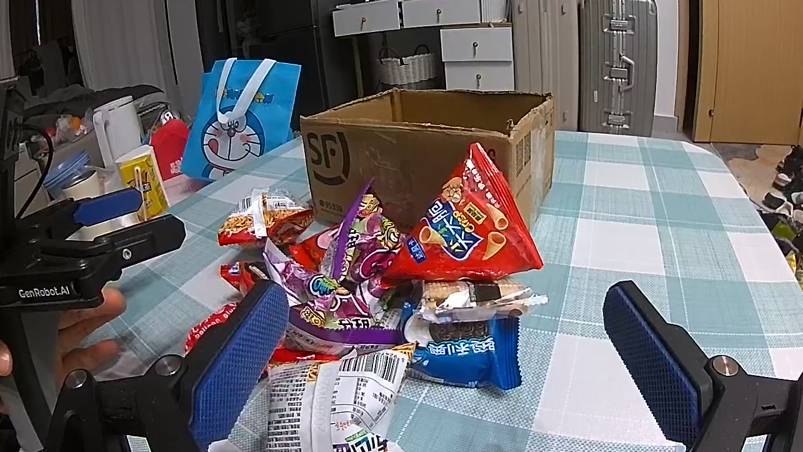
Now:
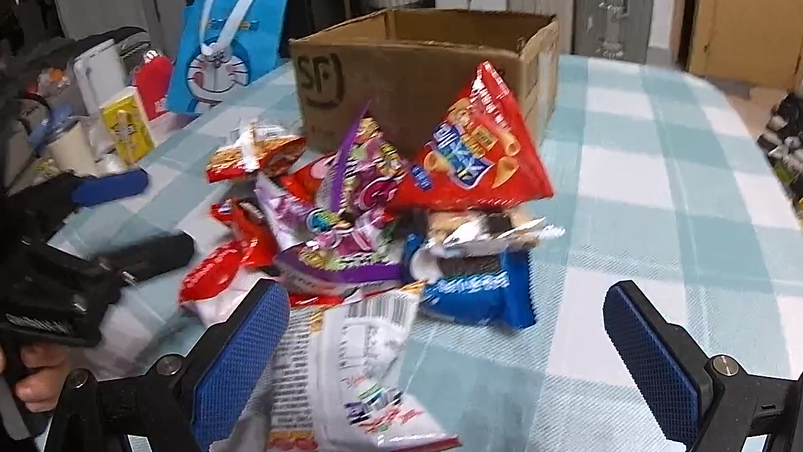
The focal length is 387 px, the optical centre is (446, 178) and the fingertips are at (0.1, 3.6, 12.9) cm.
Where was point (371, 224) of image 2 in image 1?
[369, 293]
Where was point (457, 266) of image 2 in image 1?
[448, 331]
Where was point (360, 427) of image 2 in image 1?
out of view
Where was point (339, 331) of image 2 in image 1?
[332, 381]
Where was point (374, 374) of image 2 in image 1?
[361, 421]
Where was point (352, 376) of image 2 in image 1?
[341, 420]
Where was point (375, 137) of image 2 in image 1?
[377, 212]
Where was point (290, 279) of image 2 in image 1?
[291, 335]
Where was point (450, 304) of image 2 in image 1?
[440, 366]
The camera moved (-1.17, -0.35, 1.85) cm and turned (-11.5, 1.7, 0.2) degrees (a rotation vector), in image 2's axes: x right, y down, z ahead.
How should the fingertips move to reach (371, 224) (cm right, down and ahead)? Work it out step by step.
Match in image 1: (369, 293)
Lens distortion: too large to triangulate
Estimated depth ≈ 25.0 cm
Right of the camera ≈ -5.0 cm
Down from the camera ≈ 3.1 cm
Offset = (right, down, depth) − fingertips = (-5.0, 3.1, 25.0) − (0.1, 3.6, 12.9) = (-5.1, -0.5, 12.1) cm
Is that point where the fingertips would close? no
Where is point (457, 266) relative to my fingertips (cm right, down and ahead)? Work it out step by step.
Match in image 1: (448, 331)
Lens distortion: small
With the camera's turn undone = (448, 331) rotated by (11.5, -1.7, -0.2) degrees = (437, 247)
Parallax in x = 437 − 457 = -20 px
Pixels from centre = 437 − 446 = -9 px
Depth = (focal length × move right − pixels from centre × move ahead) / parallax = (387 × (-1.17) − (-9) × 1.85) / (-20) = (-452.79 − (-16.65)) / (-20) = -436.14 / (-20) = 21.8 cm
Right of the camera = (x − centre x) × depth / focal length = (457 − 446) × 21.8 / 387 = 0.6 cm
Down from the camera = (y − centre y) × depth / focal length = (266 − 178) × 21.8 / 387 = 5.0 cm
Offset = (right, down, depth) − fingertips = (0.6, 5.0, 21.8) − (0.1, 3.6, 12.9) = (0.5, 1.4, 8.9) cm
Is that point where the fingertips would close? no
